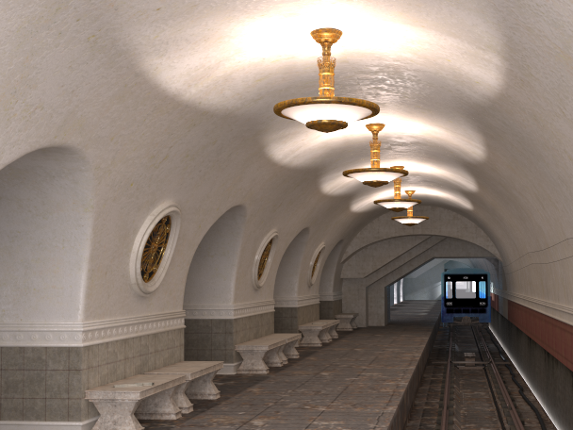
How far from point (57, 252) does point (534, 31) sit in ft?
18.0

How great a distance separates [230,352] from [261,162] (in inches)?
155

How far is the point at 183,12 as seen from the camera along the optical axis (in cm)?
688

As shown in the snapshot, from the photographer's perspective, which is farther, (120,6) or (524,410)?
(524,410)

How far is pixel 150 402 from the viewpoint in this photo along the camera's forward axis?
10.2m

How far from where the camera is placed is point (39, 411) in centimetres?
900

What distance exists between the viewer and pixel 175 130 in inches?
364

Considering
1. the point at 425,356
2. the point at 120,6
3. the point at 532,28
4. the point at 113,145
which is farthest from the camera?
the point at 425,356

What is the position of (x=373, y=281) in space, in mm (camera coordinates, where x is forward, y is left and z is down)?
(28519, -2995, 2282)

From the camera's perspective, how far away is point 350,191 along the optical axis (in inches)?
765

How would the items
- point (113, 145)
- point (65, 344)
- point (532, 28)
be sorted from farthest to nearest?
point (65, 344)
point (113, 145)
point (532, 28)

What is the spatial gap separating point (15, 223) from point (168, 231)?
236 centimetres

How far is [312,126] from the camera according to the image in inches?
312

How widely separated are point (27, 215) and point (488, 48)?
4945 millimetres

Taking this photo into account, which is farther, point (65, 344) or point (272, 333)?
point (272, 333)

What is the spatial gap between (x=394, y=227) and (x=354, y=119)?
1925 centimetres

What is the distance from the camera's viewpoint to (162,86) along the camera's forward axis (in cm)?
809

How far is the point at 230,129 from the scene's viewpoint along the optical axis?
10.4 m

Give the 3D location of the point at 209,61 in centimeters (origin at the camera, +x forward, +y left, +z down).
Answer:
(813, 73, -146)

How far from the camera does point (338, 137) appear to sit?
13339mm

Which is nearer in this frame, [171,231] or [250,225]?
[171,231]

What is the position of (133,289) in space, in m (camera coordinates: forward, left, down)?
(10.32, 1.85, 0.91)

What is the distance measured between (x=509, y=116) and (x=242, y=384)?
6.58 meters
